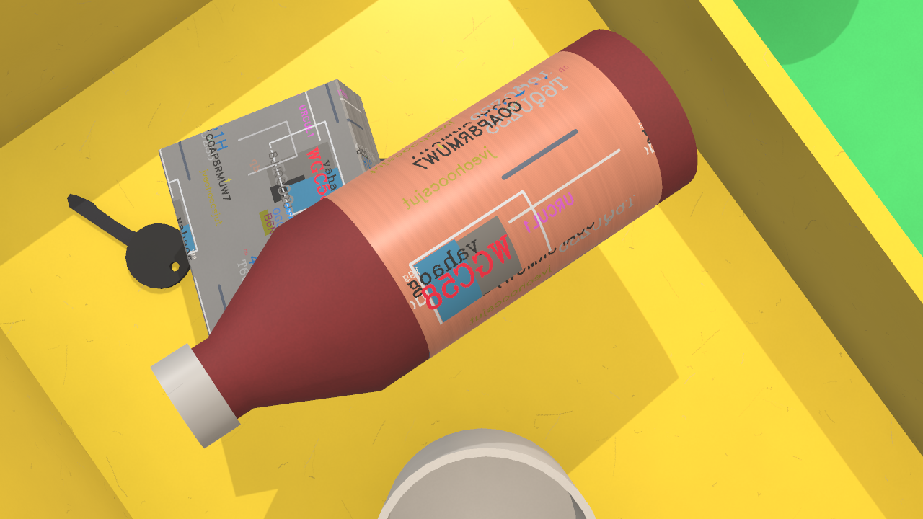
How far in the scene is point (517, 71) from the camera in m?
0.507

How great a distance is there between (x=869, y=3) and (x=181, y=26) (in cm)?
29.4

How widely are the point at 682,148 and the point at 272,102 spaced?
19.9cm

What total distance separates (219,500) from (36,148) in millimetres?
168

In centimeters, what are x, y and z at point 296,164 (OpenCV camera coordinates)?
(-5.9, -3.4, 42.6)

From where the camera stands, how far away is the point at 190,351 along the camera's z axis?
35.9 cm

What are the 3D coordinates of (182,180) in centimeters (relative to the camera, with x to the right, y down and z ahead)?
(-10.2, -2.9, 43.6)

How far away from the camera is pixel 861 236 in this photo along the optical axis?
39.5 cm

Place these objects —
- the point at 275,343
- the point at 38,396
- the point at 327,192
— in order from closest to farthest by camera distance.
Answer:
the point at 275,343, the point at 327,192, the point at 38,396

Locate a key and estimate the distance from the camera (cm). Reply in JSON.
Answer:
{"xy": [143, 246], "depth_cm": 49.9}

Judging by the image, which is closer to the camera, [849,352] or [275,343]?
[275,343]

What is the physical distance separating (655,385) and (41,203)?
0.884ft

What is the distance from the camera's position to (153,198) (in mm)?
504

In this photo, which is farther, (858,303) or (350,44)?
(350,44)

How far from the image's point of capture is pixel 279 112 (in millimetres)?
430

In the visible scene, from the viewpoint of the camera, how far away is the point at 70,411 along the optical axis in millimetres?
499

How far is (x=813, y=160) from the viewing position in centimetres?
39.0

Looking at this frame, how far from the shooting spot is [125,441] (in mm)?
498
